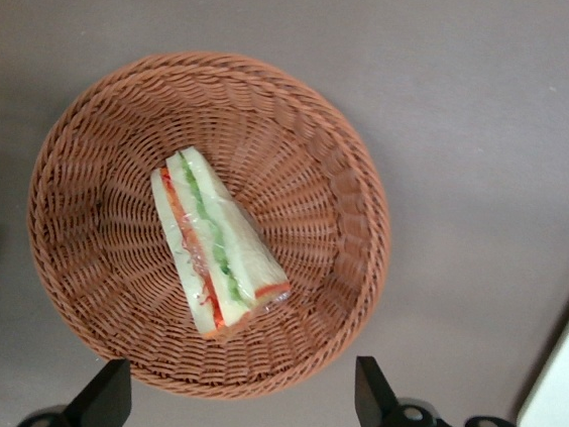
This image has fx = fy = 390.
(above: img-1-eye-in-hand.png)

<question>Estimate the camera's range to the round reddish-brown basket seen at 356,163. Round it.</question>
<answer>Roughly 29 cm.</answer>
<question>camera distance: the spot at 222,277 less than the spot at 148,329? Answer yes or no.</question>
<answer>Yes</answer>
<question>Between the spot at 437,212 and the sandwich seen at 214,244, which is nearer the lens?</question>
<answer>Pretty sure it's the sandwich seen at 214,244.</answer>
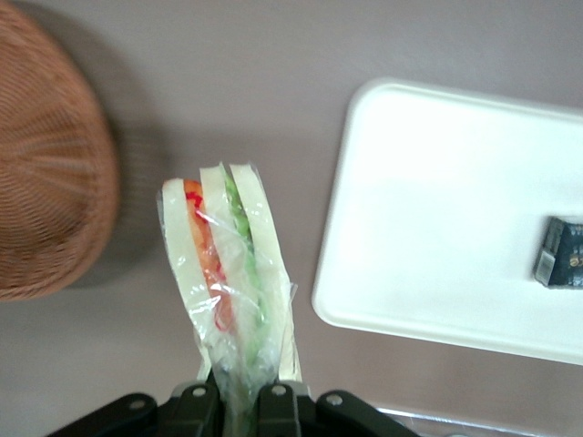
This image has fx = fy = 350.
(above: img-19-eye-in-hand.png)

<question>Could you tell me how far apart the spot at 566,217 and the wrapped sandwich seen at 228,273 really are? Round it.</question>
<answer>Around 38 cm.</answer>
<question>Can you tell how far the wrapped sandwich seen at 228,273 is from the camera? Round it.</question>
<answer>15 cm from the camera.</answer>
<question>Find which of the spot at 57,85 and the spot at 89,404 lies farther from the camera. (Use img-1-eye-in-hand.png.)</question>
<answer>The spot at 57,85 is the more distant one.</answer>
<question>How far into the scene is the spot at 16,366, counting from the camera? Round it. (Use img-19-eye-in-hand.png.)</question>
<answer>The spot at 16,366 sits about 46 cm away.</answer>
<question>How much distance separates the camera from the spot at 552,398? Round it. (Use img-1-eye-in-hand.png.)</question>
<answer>That's 39 cm.</answer>
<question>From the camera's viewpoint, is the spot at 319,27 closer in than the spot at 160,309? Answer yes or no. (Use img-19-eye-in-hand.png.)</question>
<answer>Yes</answer>
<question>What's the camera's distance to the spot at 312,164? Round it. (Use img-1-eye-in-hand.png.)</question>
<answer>Somewhere near 34 cm.</answer>
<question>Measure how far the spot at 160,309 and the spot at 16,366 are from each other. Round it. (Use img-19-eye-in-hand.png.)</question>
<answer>The distance is about 22 cm.</answer>
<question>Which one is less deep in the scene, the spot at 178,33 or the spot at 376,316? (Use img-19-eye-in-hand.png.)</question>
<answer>The spot at 178,33 is nearer.</answer>
